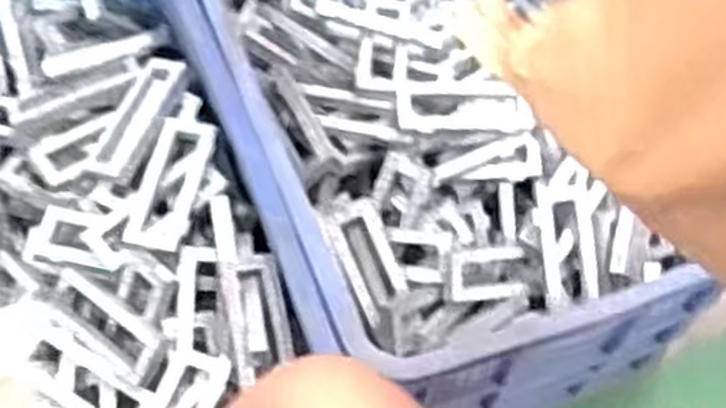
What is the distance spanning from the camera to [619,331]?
0.835 m

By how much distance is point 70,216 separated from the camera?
815 millimetres

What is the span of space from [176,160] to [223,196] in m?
0.051

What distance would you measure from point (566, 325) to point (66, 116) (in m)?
0.440

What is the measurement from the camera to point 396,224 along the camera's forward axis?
33.70 inches

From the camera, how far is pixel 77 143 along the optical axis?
0.837 metres

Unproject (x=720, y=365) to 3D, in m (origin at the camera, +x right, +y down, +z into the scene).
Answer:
(0.352, 0.159, 0.979)

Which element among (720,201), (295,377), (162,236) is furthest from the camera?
(162,236)

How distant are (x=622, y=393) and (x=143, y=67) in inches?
21.87

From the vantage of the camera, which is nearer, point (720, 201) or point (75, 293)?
point (720, 201)

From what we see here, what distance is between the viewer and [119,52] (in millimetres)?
877

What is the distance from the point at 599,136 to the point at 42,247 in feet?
1.901

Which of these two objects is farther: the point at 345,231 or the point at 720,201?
the point at 345,231

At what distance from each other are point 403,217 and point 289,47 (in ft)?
0.617

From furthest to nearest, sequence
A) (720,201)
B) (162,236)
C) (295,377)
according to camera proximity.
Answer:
(162,236)
(295,377)
(720,201)

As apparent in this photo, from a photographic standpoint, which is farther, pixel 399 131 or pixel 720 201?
pixel 399 131

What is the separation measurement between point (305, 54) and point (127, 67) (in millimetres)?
152

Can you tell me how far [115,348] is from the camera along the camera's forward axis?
0.791 m

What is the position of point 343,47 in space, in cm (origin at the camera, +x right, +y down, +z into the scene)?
(-1.7, -14.0, 90.2)

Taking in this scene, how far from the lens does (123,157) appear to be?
2.688 feet

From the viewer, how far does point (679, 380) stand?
991 millimetres

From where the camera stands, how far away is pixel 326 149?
83.4 centimetres

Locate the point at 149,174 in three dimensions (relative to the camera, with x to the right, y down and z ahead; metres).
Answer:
(-0.168, -0.023, 0.804)
